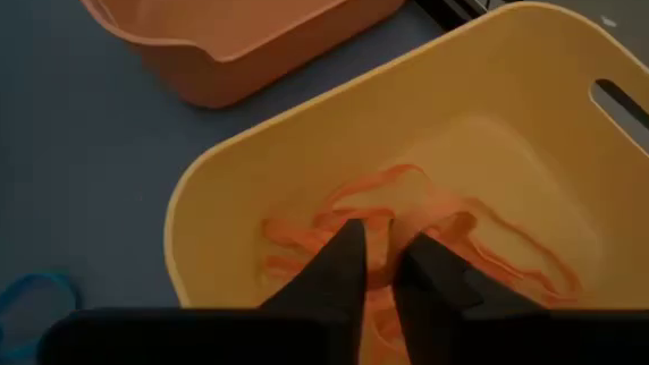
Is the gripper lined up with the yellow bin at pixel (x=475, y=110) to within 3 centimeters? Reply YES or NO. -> NO.
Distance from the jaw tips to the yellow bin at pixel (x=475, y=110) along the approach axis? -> 12.3 centimeters.
